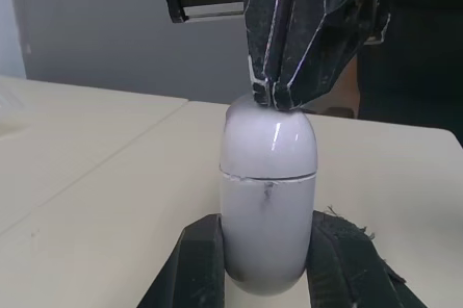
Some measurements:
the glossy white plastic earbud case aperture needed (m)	0.019
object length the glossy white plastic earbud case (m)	0.038
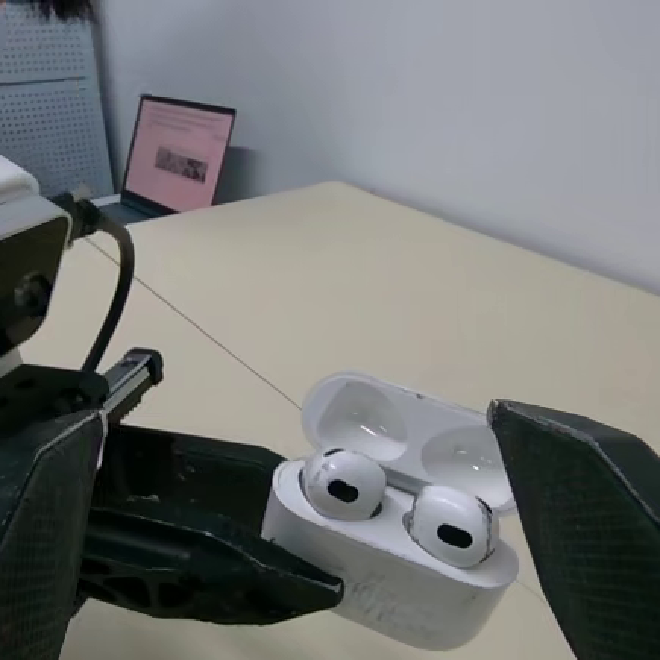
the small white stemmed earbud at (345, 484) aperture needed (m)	0.017
